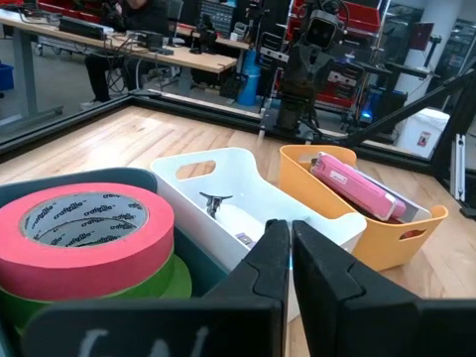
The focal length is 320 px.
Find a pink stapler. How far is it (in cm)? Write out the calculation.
Pixel: (337, 175)
Edges: (315, 160), (400, 216)
Apparent size = √((400 - 315)² + (216 - 160)²) = 102 px
Actual size ≈ 14.4 cm
Distance from the camera = focal length × actual size / apparent size = 320 × 14.4 / 102 = 45.2 cm
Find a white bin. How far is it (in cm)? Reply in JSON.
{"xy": [421, 130], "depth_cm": 344.6}
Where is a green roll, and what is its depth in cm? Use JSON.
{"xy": [18, 307], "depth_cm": 19.0}
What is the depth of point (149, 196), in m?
0.269
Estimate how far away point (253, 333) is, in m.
0.036
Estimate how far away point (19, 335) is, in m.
0.204
